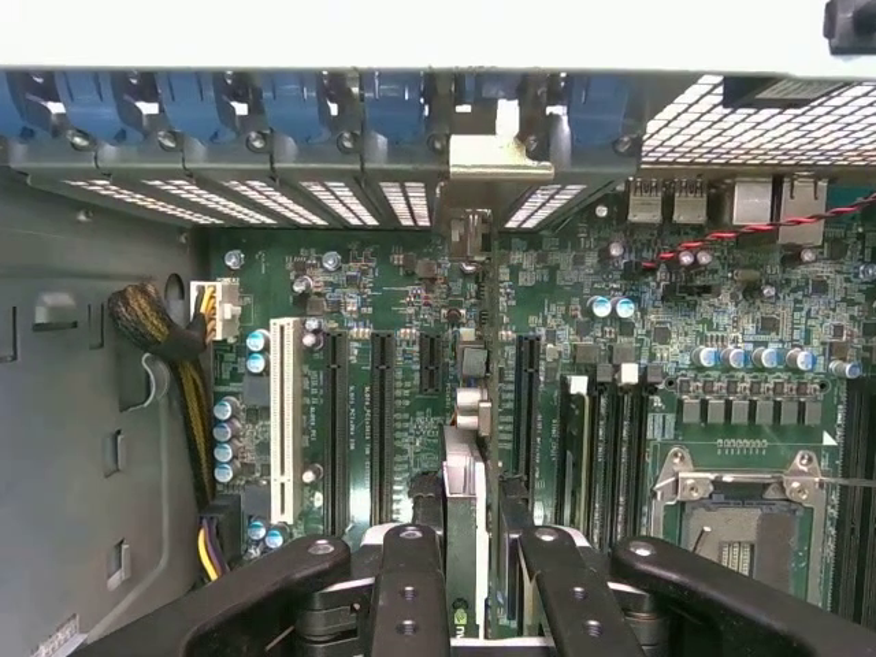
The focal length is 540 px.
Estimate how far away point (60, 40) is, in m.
0.08
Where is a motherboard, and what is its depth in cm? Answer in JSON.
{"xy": [674, 383], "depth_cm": 23.3}
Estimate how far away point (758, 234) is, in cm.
20.7
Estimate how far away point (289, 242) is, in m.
0.23
